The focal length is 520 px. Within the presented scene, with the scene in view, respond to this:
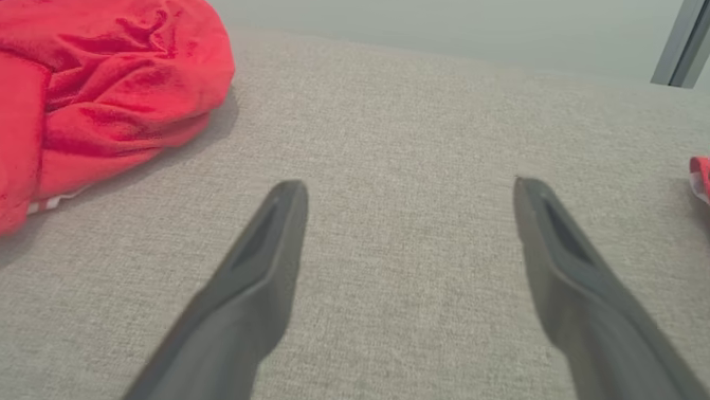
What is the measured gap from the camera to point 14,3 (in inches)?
12.46

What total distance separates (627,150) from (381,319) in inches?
8.28

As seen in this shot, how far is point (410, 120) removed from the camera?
341 millimetres

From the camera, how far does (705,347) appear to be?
0.21m

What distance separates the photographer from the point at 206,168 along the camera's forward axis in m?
0.29

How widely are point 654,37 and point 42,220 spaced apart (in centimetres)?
73.7

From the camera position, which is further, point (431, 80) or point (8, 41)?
point (431, 80)

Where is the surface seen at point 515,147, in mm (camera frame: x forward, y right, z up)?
(319, 102, 33)

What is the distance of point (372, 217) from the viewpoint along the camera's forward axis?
10.46 inches

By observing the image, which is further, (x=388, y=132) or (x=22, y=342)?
(x=388, y=132)

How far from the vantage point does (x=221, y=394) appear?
0.07 m

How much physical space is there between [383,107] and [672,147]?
0.20m

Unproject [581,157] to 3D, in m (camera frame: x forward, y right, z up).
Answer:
(0.315, 0.143, 0.027)

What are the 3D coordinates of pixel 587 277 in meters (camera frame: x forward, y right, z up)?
(0.074, 0.034, -0.012)

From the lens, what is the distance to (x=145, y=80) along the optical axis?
283 mm

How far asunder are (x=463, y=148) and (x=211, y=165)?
0.481 feet

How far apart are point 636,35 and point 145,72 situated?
659mm

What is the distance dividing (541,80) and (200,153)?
0.922ft

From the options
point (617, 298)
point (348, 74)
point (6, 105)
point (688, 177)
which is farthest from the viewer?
point (348, 74)

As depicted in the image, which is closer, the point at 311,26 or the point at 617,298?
the point at 617,298

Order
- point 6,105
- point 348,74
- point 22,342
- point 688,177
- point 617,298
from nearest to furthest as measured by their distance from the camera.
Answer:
1. point 617,298
2. point 22,342
3. point 6,105
4. point 688,177
5. point 348,74

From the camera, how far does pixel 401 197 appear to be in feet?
0.91

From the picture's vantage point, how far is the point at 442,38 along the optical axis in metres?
0.72
